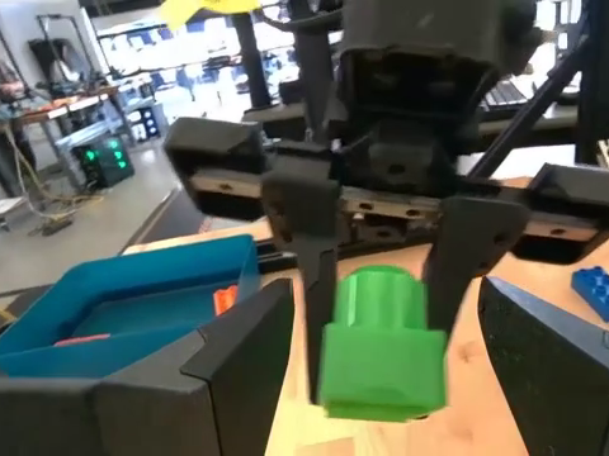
* **distance the block @ (376, 342) to the point at (56, 294):** 540 millimetres
* **farther item, the block @ (376, 342) vs the point at (56, 294):** the point at (56, 294)
* **the point at (98, 74) camera depth:** 4998 millimetres
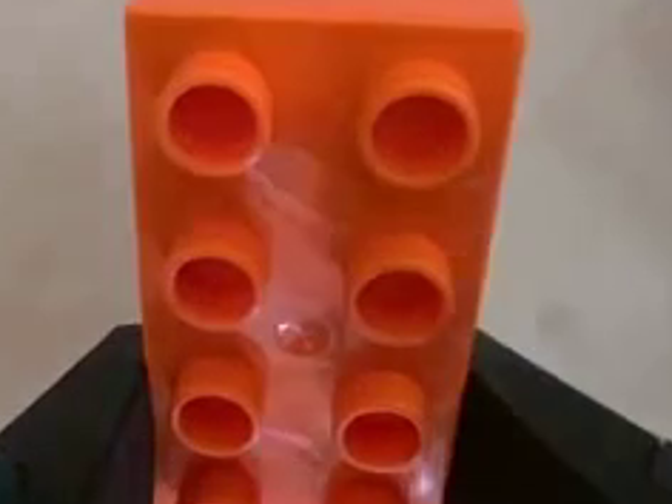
* **distance the orange studded brick @ (323, 200) to the point at (21, 155):** 152 millimetres
* **farther item, the point at (21, 155) vs the point at (135, 485):** the point at (21, 155)
* **the point at (9, 4) camera depth:** 206 millimetres
